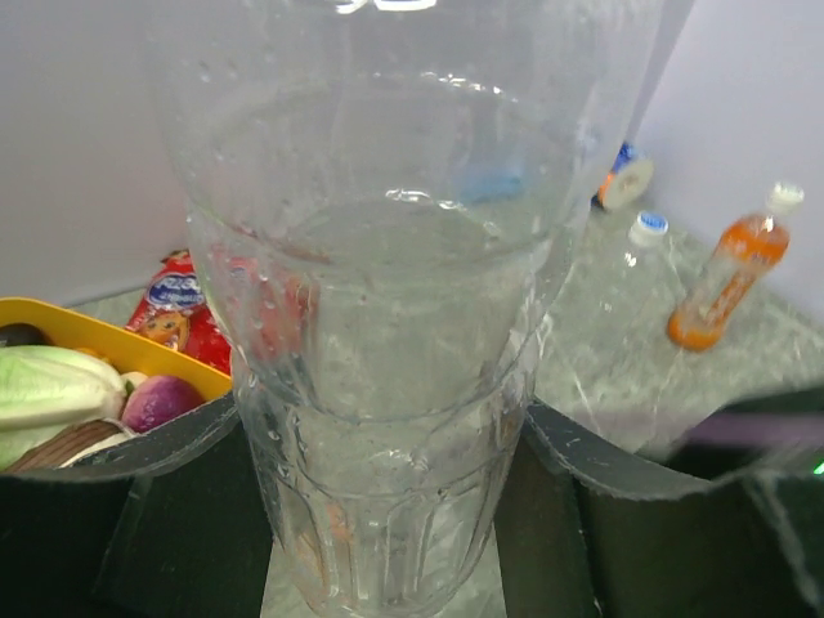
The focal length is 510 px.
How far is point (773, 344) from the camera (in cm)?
68.2
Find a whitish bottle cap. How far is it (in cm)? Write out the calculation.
Location: (650, 225)
Edges: (641, 245), (656, 214)
Apparent size = sqrt((656 - 641)**2 + (245 - 214)**2) = 34 px
True size ~ 3.2 cm
Depth = focal length * true size / apparent size = 510 * 3.2 / 34 = 48.0 cm
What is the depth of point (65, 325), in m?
0.460
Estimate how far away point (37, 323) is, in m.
0.466
